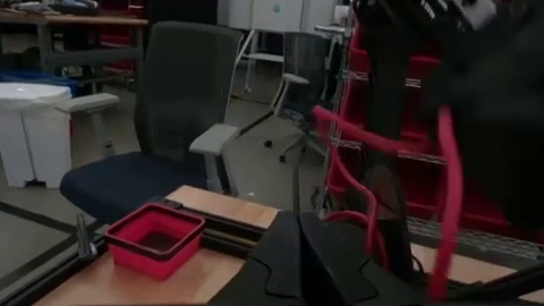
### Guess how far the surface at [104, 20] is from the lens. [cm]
331.0

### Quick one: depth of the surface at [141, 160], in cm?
154.5

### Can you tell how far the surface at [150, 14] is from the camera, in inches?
168.5

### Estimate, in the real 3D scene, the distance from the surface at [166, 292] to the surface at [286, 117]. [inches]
103.1

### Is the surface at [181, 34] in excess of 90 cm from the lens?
yes

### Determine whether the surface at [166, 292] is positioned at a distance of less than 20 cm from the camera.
no

